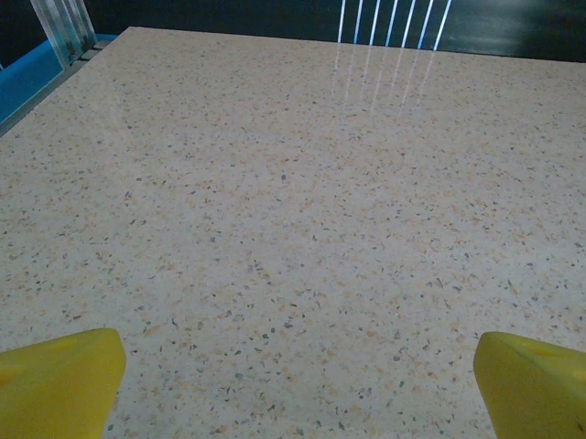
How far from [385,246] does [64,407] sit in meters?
0.175

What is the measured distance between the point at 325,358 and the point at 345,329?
18mm

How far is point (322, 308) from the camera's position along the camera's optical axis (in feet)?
0.602

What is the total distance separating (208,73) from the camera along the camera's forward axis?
354 mm

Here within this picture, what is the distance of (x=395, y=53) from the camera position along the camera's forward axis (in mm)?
398

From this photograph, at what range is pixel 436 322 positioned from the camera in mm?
180

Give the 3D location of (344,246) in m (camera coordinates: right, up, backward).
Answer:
(0.031, -0.016, -0.211)

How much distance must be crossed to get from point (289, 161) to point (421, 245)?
0.363 feet

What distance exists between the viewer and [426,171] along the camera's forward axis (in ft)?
0.855

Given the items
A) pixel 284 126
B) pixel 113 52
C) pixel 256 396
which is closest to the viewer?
pixel 256 396

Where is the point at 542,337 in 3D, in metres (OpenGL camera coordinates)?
(0.124, -0.059, -0.176)

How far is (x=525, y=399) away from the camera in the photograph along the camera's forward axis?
0.246 feet

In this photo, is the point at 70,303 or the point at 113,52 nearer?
the point at 70,303

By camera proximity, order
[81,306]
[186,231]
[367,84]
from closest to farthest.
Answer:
[81,306]
[186,231]
[367,84]

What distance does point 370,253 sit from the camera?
208mm

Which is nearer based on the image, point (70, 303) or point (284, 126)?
point (70, 303)

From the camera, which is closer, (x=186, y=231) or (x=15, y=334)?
(x=15, y=334)

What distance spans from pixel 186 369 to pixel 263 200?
0.113 m

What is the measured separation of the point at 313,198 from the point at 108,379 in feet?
0.561

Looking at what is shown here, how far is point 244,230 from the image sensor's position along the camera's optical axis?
21.7 cm

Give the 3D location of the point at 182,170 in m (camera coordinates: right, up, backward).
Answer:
(-0.078, 0.034, -0.253)

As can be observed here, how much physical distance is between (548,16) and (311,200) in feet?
1.184

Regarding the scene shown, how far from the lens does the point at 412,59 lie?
15.31 inches
